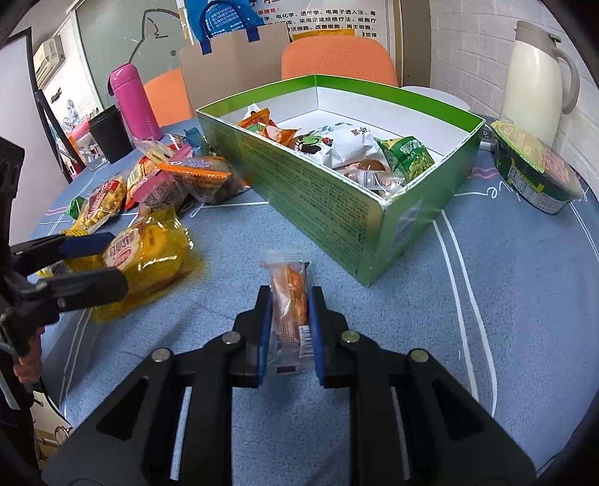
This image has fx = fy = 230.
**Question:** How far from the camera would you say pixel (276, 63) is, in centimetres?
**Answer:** About 63.3 cm.

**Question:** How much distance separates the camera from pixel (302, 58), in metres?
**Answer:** I'd say 0.541 m.

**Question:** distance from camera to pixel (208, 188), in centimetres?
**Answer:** The camera is 18.1 cm from pixel (208, 188).

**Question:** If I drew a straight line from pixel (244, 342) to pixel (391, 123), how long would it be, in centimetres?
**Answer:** That's roughly 30.5 cm.

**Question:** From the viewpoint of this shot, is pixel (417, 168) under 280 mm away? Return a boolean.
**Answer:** true

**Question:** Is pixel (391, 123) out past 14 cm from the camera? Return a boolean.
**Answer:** true

